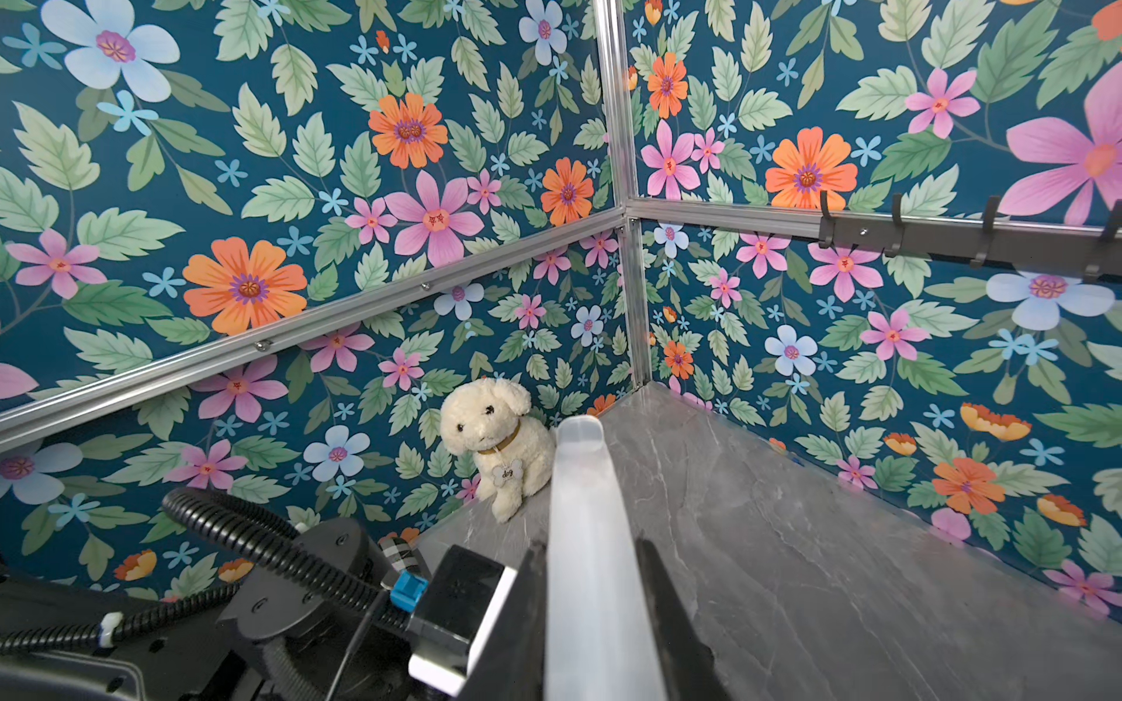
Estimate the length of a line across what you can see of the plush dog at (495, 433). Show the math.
True size ≈ 22.4 cm
Endpoints: (465, 384), (533, 494)
Size in pixels = √((533 - 465)² + (494 - 384)²) = 129 px
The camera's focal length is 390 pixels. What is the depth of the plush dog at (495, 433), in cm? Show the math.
Depth = focal length × true size / size in pixels = 390 × 22.4 / 129 = 67.7 cm
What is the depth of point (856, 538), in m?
0.568
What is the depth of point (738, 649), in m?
0.477
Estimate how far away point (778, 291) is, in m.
0.636
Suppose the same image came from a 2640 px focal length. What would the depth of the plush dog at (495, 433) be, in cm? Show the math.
Depth = focal length × true size / size in pixels = 2640 × 22.4 / 129 = 458.4 cm
